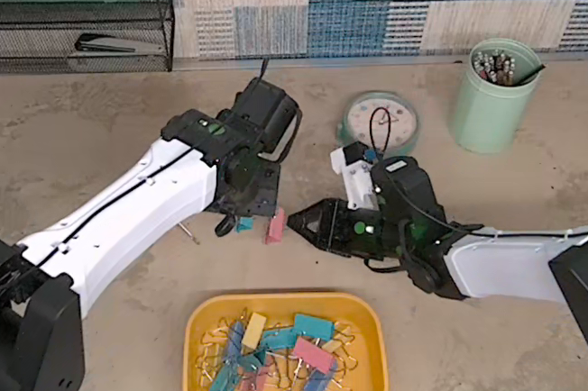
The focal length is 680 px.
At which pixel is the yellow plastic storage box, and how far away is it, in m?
(252, 362), 0.837 m
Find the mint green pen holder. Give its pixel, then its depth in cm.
(488, 117), 105.3 cm
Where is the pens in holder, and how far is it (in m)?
(499, 68), 0.977 m
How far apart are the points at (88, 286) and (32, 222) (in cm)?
57.8
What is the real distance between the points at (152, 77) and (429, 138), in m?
0.489
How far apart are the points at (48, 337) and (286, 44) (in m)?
0.853
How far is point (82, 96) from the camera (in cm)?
118.7
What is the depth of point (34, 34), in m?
1.206
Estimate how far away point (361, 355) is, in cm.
88.9
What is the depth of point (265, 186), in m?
0.803
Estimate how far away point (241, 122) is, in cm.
69.6
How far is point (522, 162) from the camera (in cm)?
109.8
